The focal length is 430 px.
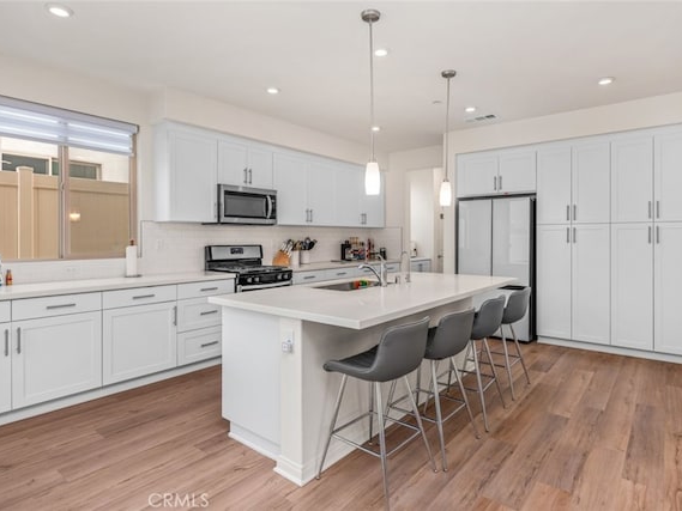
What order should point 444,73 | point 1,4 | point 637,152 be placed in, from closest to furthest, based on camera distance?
point 1,4, point 444,73, point 637,152

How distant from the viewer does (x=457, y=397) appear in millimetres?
3253

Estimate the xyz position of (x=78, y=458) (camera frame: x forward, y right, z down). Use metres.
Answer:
(2.44, -1.46, 1.14)

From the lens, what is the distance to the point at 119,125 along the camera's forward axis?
401 cm

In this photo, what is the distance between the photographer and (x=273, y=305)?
226 centimetres

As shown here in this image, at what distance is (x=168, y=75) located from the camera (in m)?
3.67

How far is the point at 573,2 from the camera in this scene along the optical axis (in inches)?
97.3

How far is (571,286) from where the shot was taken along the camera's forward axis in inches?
180

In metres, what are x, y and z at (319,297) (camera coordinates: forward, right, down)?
(2.59, -0.13, 0.25)

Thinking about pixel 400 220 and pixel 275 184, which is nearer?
pixel 275 184

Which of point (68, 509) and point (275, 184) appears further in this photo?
point (275, 184)

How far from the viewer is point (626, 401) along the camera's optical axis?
3109 mm

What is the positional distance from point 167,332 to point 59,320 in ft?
2.66

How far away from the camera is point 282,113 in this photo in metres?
4.69

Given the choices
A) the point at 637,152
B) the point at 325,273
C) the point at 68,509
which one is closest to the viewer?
the point at 68,509

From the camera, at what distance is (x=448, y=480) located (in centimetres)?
215

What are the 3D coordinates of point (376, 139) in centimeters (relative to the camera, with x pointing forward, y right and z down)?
(583, 50, -159)

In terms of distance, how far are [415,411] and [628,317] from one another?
130 inches

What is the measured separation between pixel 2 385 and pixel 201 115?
2.70m

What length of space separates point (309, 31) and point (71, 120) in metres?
2.28

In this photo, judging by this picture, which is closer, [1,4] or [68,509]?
[68,509]

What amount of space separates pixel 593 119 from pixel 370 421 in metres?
3.90

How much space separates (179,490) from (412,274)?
260 centimetres
